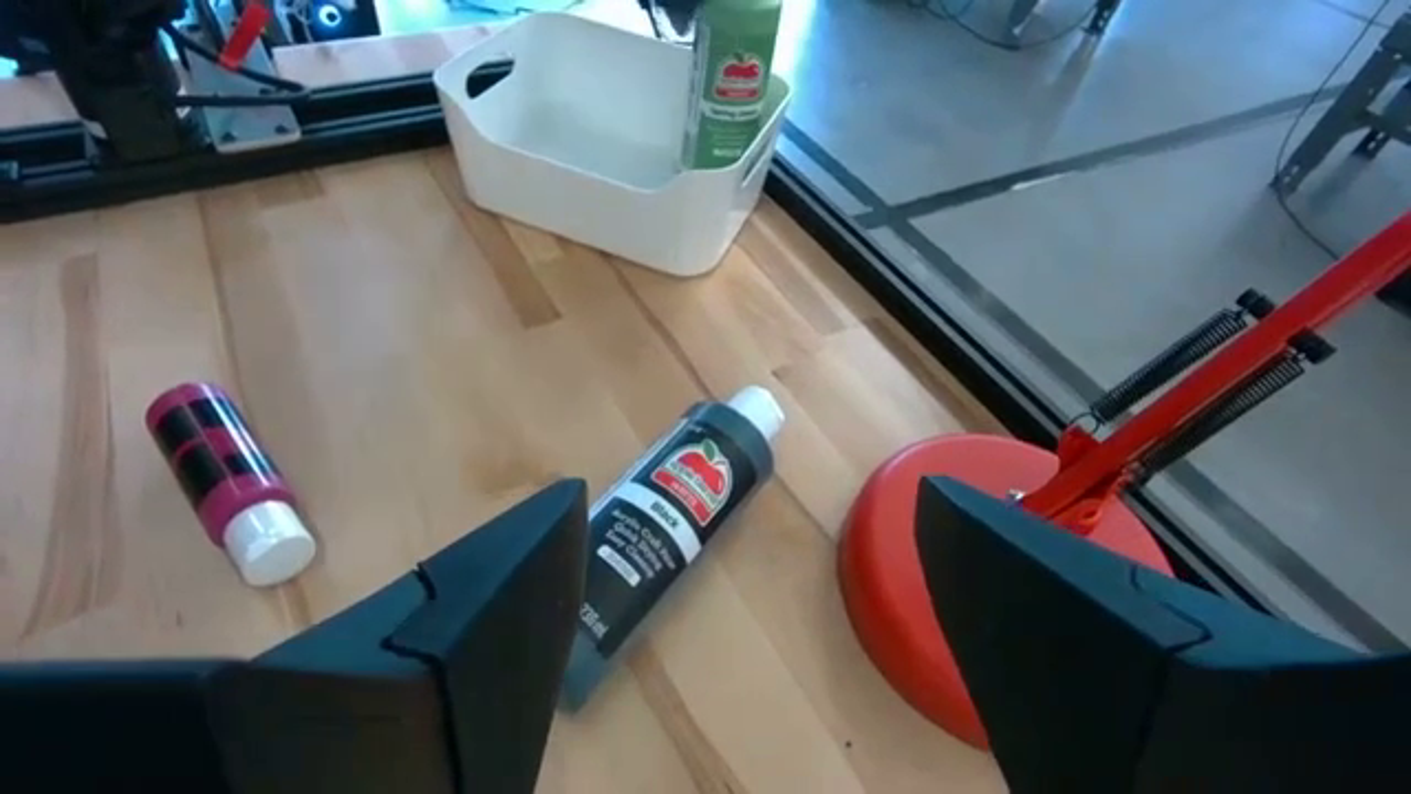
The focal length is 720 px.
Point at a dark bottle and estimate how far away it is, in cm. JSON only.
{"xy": [669, 523], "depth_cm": 27.9}
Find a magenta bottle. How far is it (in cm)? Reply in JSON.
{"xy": [221, 477], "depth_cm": 28.5}
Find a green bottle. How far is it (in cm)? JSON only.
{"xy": [733, 80], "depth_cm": 41.9}
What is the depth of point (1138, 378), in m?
0.26
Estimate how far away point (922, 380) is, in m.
0.41
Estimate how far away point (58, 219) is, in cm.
42.2
